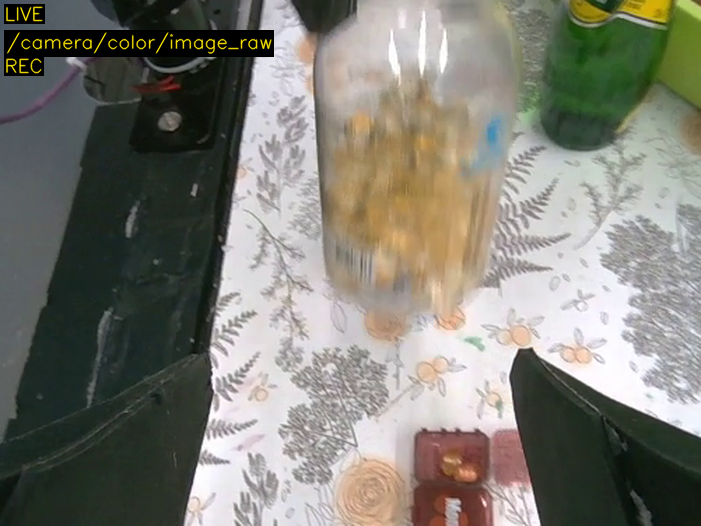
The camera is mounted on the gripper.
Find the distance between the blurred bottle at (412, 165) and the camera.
Approximately 12.7 cm.

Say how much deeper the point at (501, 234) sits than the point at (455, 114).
By about 23.9 cm.

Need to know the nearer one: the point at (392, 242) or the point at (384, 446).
Pretty sure it's the point at (392, 242).

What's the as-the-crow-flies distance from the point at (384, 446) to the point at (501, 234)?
It's about 15.6 cm.

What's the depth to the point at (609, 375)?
30.5 cm from the camera.

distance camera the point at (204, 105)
The point at (204, 105) sits about 45.6 cm away.

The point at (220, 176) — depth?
It's about 42.7 cm away.

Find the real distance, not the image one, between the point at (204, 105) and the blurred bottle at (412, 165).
37.0 cm or so.

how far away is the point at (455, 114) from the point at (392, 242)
I'd say 3.5 cm.

